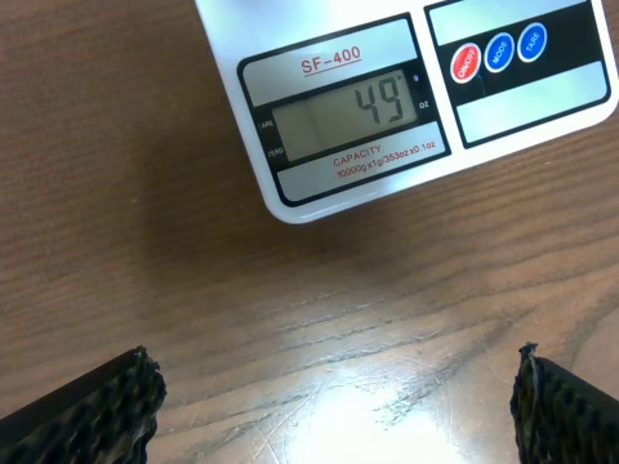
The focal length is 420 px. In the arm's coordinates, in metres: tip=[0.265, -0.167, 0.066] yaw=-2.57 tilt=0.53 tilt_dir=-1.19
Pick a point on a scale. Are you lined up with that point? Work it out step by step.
Scale: pixel (387, 92)
Going straight down, the gripper lands at: (317, 329)
Offset right in the picture ≈ 0.023 m
Offset up in the picture ≈ 0.089 m
Picture right, in the arm's axes = (cos(yaw), sin(yaw)) = (cos(-2.57), sin(-2.57)) = (-0.841, -0.541)
Picture up, in the arm's axes = (-sin(yaw), cos(yaw)) = (0.541, -0.841)
Move = offset right × picture right + offset up × picture up = 0.023 × (-0.841, -0.541) + 0.089 × (0.541, -0.841) = (0.029, -0.087) m
Target = tip + move = (0.265, -0.167) + (0.029, -0.087) = (0.294, -0.254) m
Length of the move = √(0.029² + (-0.087)²) = 0.092 m
Lined up (within 0.02 m)? 0.092 ≥ 0.02, so no
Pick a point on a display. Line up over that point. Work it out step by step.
Display: pixel (359, 110)
Going straight down, the gripper lands at: (317, 329)
Offset right in the picture ≈ 0.013 m
Offset up in the picture ≈ 0.082 m
Picture right, in the arm's axes = (cos(yaw), sin(yaw)) = (cos(-2.57), sin(-2.57)) = (-0.841, -0.541)
Picture up, in the arm's axes = (-sin(yaw), cos(yaw)) = (0.541, -0.841)
Move = offset right × picture right + offset up × picture up = 0.013 × (-0.841, -0.541) + 0.082 × (0.541, -0.841) = (0.033, -0.076) m
Target = tip + move = (0.265, -0.167) + (0.033, -0.076) = (0.298, -0.243) m
Length of the move = √(0.033² + (-0.076)²) = 0.083 m
Lined up to begin with (within 0.02 m)? 0.083 ≥ 0.02, so no
